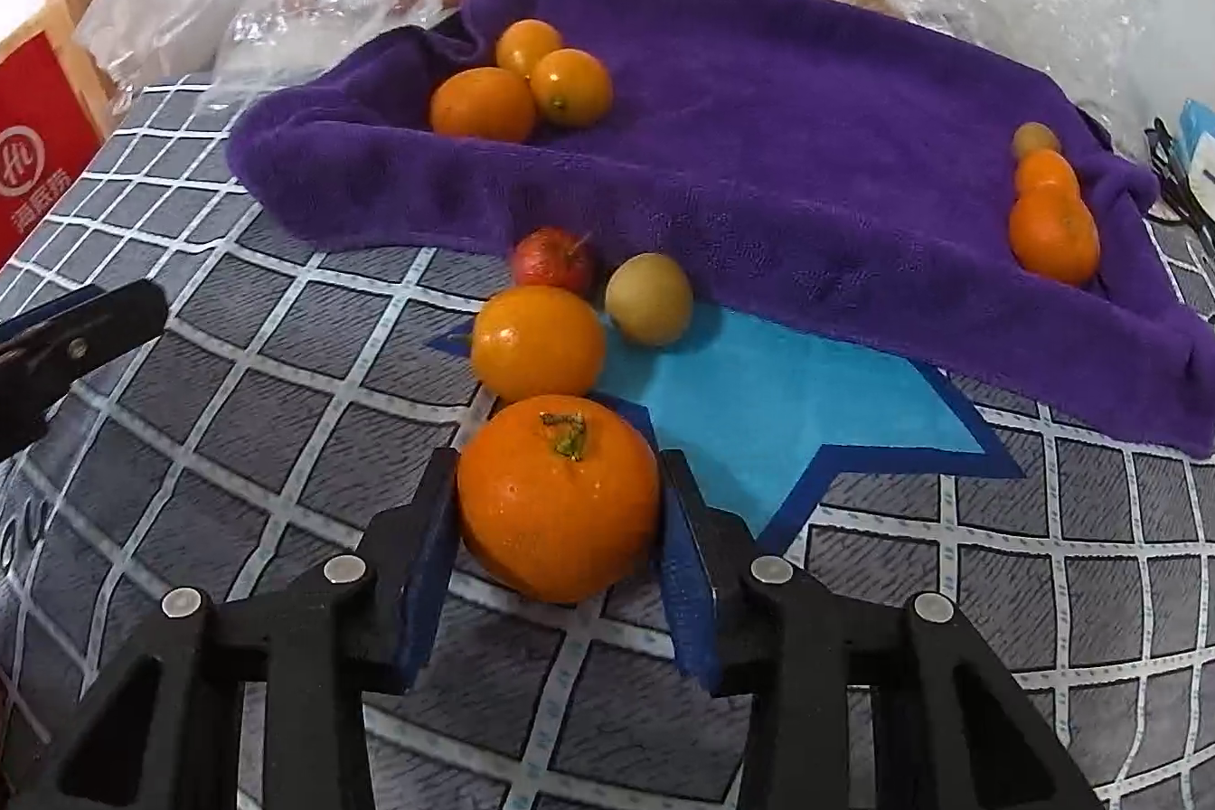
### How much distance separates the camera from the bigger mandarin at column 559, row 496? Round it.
4in.

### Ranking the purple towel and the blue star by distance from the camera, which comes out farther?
The purple towel.

